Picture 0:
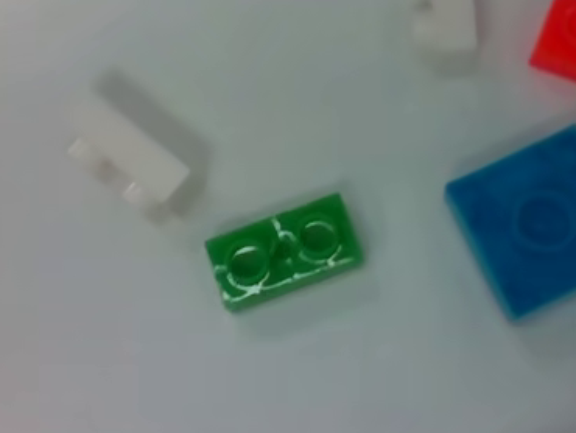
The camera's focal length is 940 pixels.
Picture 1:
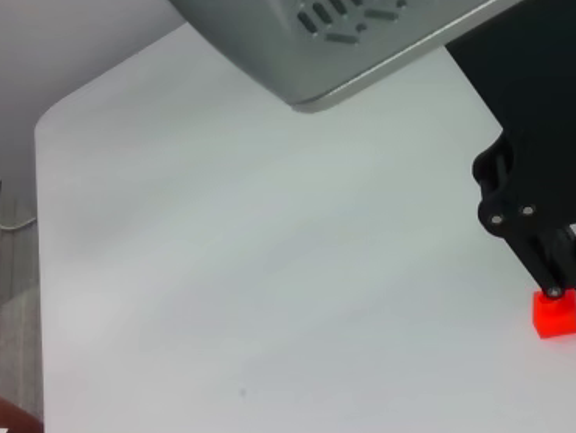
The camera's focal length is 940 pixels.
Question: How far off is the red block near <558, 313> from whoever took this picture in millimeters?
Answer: 332

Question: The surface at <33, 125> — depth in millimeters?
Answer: 802

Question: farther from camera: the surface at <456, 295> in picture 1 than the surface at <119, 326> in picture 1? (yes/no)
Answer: No.

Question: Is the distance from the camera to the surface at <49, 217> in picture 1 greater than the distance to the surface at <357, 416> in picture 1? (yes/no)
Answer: Yes.

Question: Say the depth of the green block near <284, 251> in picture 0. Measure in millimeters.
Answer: 201

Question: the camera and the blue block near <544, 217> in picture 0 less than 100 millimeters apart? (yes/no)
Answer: No.

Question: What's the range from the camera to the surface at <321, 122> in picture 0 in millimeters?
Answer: 216

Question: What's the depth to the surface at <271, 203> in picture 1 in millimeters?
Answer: 495

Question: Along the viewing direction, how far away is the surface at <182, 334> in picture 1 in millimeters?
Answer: 452

